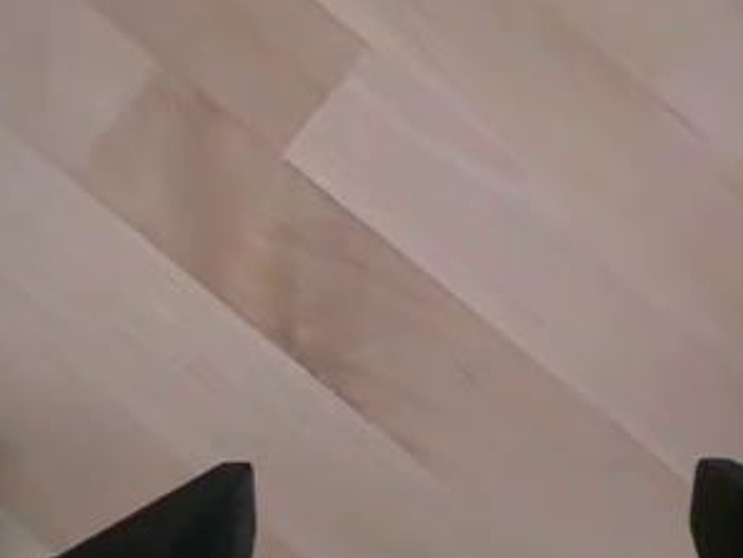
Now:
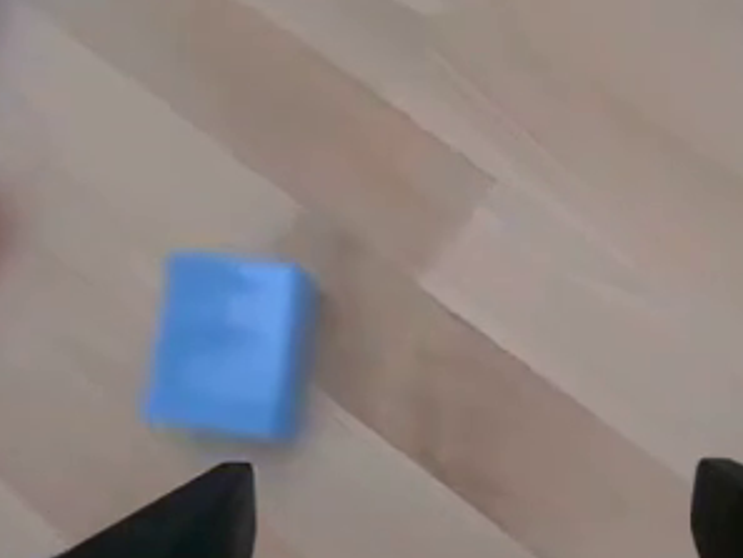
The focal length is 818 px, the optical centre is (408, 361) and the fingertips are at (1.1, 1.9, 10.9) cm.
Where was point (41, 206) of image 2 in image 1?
out of view
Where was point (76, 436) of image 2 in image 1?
out of view
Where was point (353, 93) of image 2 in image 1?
out of view
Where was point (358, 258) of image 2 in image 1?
[218, 125]
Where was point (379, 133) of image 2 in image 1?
out of view
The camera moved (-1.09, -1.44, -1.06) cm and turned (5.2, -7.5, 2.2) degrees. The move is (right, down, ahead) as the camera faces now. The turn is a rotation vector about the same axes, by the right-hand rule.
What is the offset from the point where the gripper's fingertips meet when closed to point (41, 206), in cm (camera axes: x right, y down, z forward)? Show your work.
Same point in image 1: out of view, so can't triangulate
Estimated depth ≈ 29.8 cm
Right of the camera = (x - centre x) × depth / focal length = (41 - 408) × 29.8 / 818 = -13.4 cm
Down from the camera = (y - centre y) × depth / focal length = (206 - 361) × 29.8 / 818 = -5.6 cm
From the fingertips = (right, down, depth) - fingertips = (-13.4, -5.6, 29.8) - (1.1, 1.9, 10.9) = (-14.5, -7.5, 18.9) cm
Would the fingertips close on that exact spot? no
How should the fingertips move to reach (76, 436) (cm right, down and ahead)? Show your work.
Same point in image 1: out of view, so can't triangulate
Estimated depth ≈ 28.2 cm
Right of the camera = (x - centre x) × depth / focal length = (76 - 408) × 28.2 / 818 = -11.4 cm
Down from the camera = (y - centre y) × depth / focal length = (436 - 361) × 28.2 / 818 = 2.6 cm
From the fingertips = (right, down, depth) - fingertips = (-11.4, 2.6, 28.2) - (1.1, 1.9, 10.9) = (-12.5, 0.7, 17.3) cm
Would the fingertips close on that exact spot? no
